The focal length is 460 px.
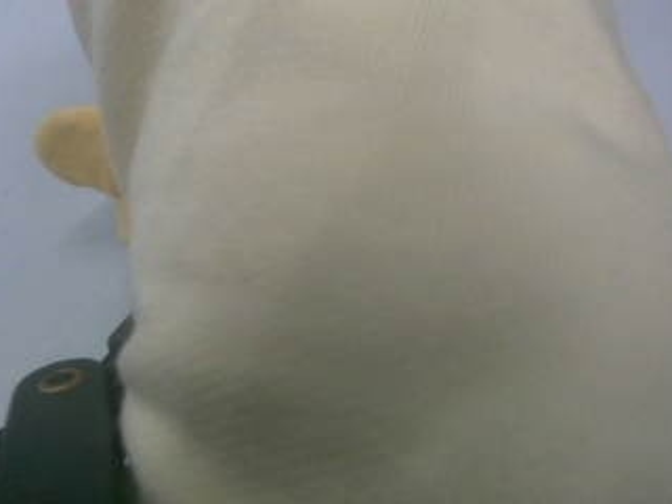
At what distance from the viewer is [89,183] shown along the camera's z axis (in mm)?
106

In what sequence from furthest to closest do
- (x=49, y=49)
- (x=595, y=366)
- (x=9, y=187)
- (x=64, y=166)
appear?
(x=49, y=49), (x=9, y=187), (x=64, y=166), (x=595, y=366)

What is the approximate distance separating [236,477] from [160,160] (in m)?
0.045

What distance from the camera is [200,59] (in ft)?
0.205

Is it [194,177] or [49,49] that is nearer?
[194,177]

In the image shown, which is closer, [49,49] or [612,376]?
[612,376]

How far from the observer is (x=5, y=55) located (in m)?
0.151

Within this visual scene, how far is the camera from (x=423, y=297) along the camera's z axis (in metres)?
0.055

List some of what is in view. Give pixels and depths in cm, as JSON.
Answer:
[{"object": "plush", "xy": [416, 261], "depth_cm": 5.5}]

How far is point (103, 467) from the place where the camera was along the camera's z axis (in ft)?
0.196

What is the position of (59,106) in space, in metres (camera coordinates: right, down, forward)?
(-0.089, -0.047, 0.147)

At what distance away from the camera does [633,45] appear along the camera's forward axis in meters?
0.207

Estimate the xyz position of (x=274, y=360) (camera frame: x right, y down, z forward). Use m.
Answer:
(-0.008, 0.013, 0.056)

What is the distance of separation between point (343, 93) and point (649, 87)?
20.1 centimetres

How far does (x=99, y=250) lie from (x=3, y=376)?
0.039 meters

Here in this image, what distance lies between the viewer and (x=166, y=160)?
0.211 feet

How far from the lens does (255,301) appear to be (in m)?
0.056
